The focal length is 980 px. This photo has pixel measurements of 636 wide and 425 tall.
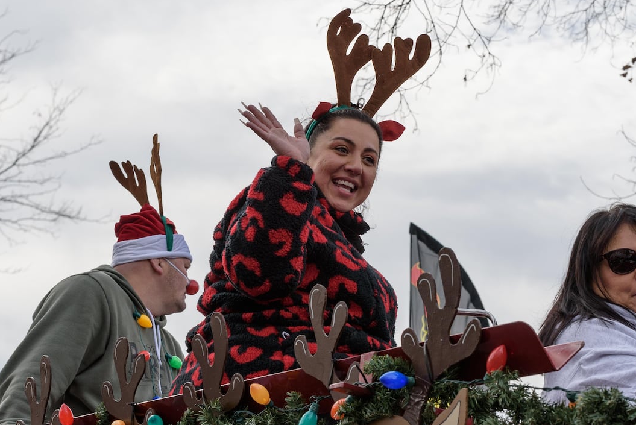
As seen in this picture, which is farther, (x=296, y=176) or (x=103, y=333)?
(x=103, y=333)

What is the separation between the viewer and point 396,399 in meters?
2.08

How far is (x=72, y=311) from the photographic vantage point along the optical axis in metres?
4.12

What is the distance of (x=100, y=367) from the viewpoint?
164 inches

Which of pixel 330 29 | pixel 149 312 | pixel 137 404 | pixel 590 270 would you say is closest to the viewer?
pixel 137 404

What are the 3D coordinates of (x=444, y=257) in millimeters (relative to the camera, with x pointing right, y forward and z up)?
(256, 1998, -92)

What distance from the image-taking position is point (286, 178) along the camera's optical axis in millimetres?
2836

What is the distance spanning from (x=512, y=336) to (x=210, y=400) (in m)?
0.84

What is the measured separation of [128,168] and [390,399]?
12.1ft

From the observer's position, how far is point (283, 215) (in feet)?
9.09

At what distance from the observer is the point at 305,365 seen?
7.21 ft

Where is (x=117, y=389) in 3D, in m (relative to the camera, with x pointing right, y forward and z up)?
(-0.88, 4.27, -0.78)

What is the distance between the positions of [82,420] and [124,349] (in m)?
0.31

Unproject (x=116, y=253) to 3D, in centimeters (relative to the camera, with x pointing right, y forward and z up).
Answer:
(-106, 511, -22)

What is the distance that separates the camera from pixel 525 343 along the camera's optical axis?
1.93 m

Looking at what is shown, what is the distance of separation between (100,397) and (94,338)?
10.0 inches

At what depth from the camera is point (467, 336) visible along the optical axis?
1980mm

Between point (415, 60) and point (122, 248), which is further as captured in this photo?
point (122, 248)

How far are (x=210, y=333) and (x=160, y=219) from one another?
2.49m

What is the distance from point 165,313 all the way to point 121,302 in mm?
743

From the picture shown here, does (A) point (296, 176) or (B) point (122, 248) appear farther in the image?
(B) point (122, 248)

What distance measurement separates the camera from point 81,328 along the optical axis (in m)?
4.08

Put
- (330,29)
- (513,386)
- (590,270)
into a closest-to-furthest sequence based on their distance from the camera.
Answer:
(513,386) → (590,270) → (330,29)
